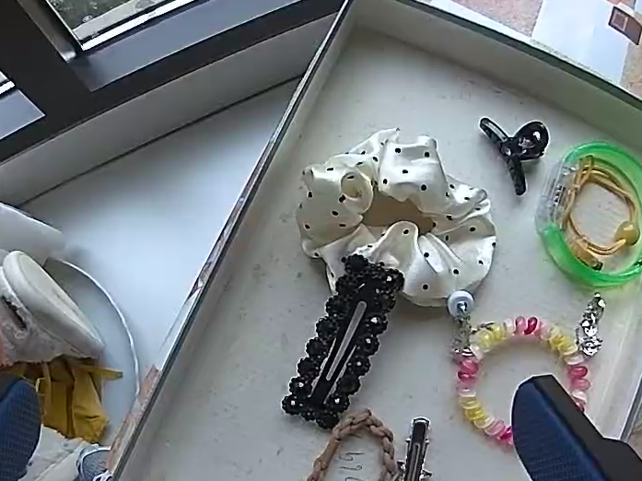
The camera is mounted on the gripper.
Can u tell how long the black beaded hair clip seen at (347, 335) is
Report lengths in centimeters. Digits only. 7.9
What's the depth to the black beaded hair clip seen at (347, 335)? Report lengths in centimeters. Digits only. 25.1
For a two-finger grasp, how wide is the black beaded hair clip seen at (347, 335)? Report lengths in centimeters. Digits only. 2.8
